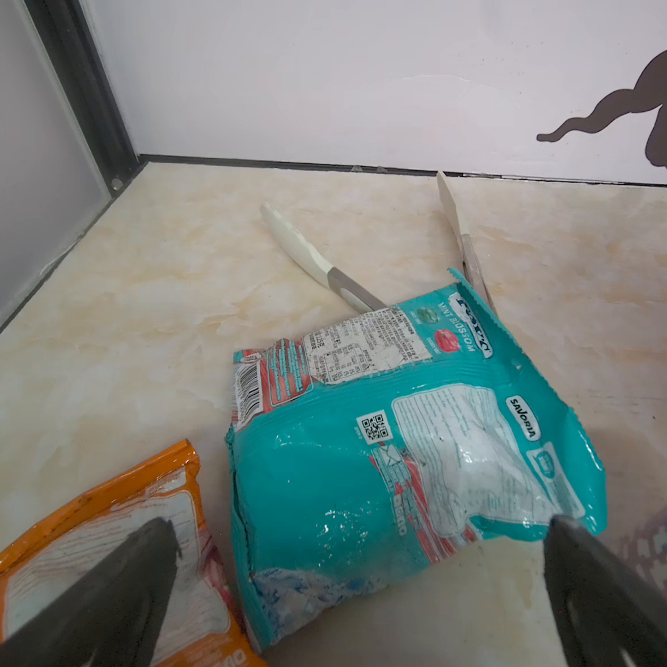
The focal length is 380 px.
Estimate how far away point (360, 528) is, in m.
0.15
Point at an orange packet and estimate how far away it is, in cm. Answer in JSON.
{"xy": [203, 650], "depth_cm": 11.4}
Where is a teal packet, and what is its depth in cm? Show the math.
Pixel: (408, 445)
Endpoints: (232, 505), (555, 393)
Apparent size = sqrt((555 - 232)^2 + (505 - 393)^2) = 342 px
Actual size ≈ 14.6 cm
Depth = focal length * actual size / apparent size = 380 * 14.6 / 342 = 16.2 cm
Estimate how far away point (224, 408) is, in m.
0.21
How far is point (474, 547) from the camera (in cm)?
16.9
